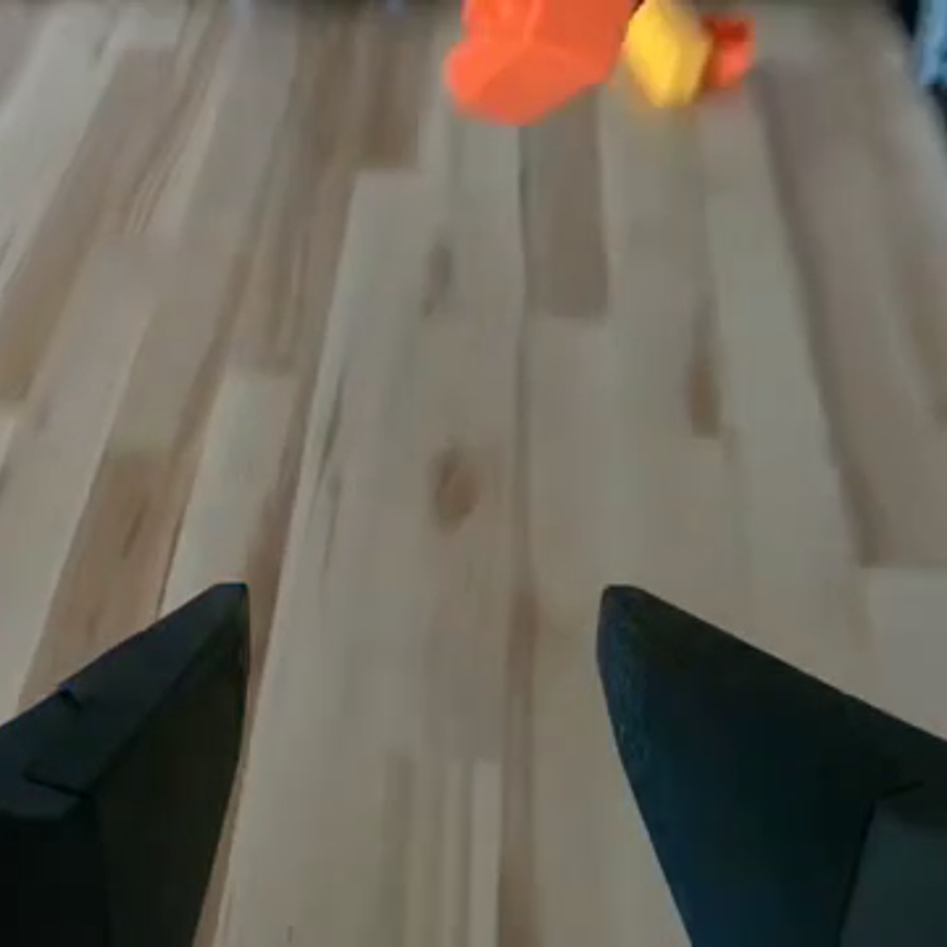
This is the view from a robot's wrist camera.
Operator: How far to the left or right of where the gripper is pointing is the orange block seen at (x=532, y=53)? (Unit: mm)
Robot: It comes to 31 mm right.
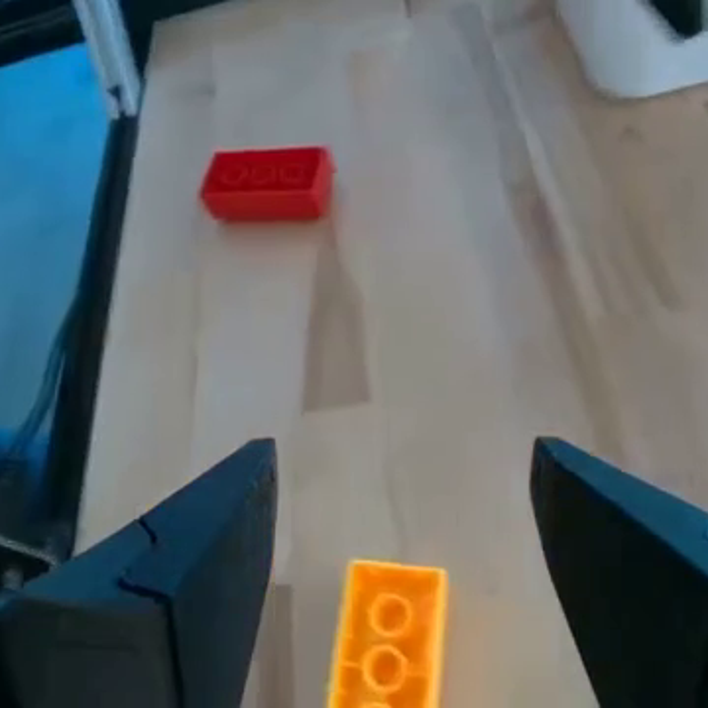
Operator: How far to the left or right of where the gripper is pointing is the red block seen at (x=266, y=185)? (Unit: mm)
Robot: It comes to 54 mm left.
